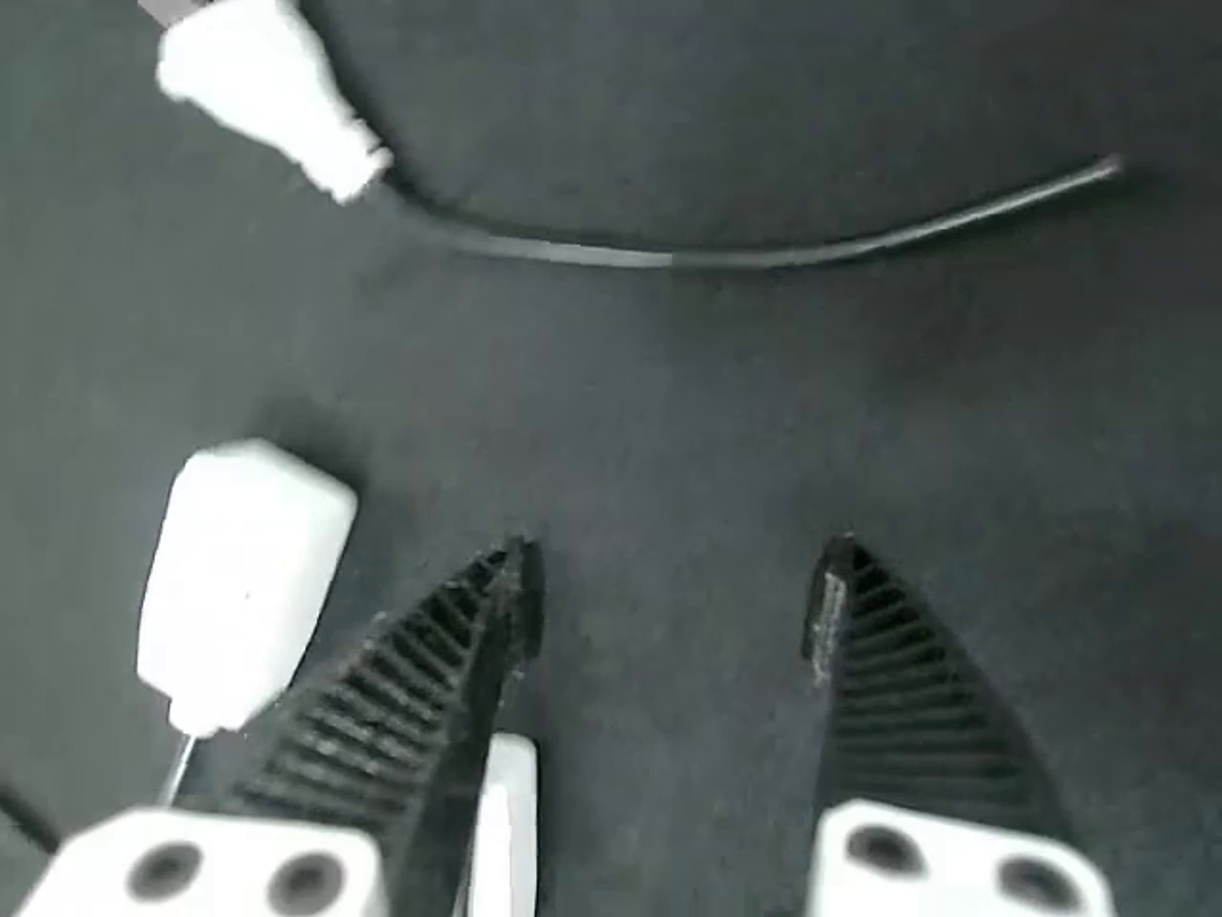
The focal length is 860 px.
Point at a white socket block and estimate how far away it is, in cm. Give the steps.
Pixel: (245, 583)
Opposite edges: (151, 565), (315, 623)
Span in the image = √((315 - 151)² + (623 - 565)²) = 174 px
True span ≈ 3.3 cm
Distance from the camera = focal length · true span / span in the image = 860 · 3.3 / 174 = 16.3 cm
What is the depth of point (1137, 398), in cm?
13.8
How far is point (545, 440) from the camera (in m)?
0.166
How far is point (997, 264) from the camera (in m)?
0.139
